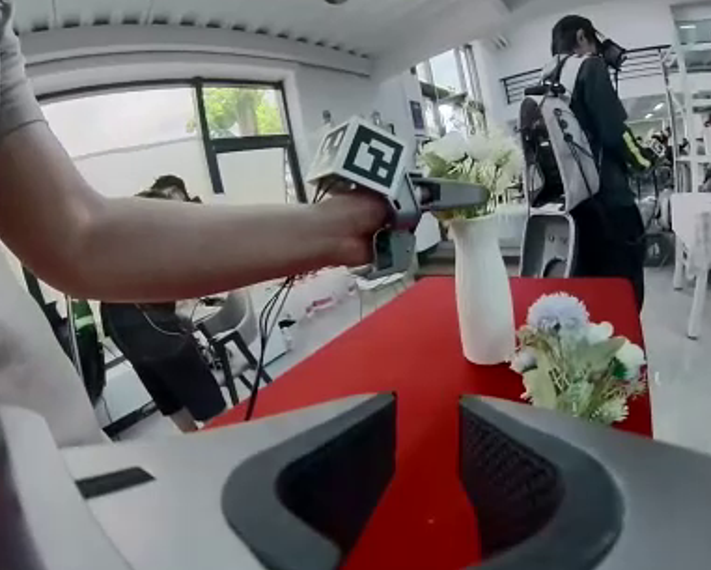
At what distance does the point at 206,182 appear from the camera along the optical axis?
2.559 meters

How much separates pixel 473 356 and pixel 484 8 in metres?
3.315

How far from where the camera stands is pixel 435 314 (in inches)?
24.80

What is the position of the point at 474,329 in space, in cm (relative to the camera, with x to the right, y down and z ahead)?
(17.7, 7.1, 39.8)

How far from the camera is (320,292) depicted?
109.10 inches

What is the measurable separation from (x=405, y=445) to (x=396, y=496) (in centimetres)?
6.9

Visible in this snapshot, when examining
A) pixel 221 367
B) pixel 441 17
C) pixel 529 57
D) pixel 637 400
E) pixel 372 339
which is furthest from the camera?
pixel 529 57

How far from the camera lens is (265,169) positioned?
2.928 metres

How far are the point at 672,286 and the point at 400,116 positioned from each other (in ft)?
13.057

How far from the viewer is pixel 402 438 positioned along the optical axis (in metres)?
0.338

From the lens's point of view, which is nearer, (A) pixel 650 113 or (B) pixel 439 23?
(B) pixel 439 23

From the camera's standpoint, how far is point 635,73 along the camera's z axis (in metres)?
3.485

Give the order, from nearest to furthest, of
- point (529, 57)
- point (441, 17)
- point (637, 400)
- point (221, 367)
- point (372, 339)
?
point (637, 400)
point (372, 339)
point (221, 367)
point (441, 17)
point (529, 57)

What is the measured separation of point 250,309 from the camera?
1.537 m

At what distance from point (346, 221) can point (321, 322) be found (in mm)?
2558

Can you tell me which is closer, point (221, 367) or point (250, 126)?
point (221, 367)

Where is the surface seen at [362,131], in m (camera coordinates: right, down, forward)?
(0.002, -0.149, 0.258)

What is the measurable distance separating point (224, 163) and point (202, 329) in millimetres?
1820

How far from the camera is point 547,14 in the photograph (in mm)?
1614

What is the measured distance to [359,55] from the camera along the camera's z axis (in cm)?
300.5

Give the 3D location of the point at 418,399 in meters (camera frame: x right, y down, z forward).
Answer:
(0.087, 0.169, 0.396)

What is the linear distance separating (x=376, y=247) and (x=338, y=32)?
336.9 cm

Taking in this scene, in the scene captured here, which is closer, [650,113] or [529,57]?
[650,113]
